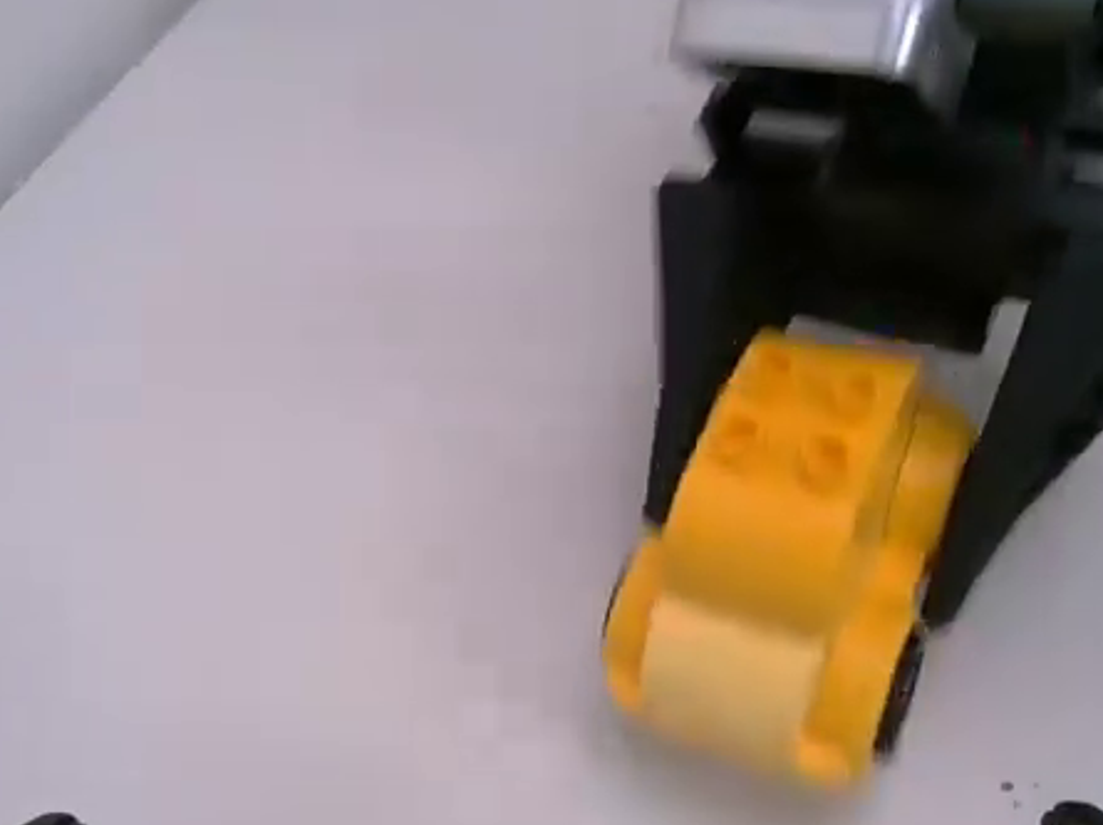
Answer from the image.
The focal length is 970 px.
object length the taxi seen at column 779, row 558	8.5cm
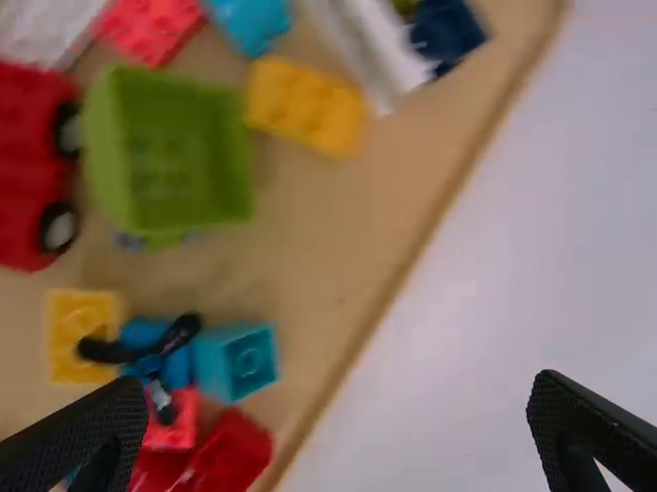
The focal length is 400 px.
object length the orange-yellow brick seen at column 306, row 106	6.2cm
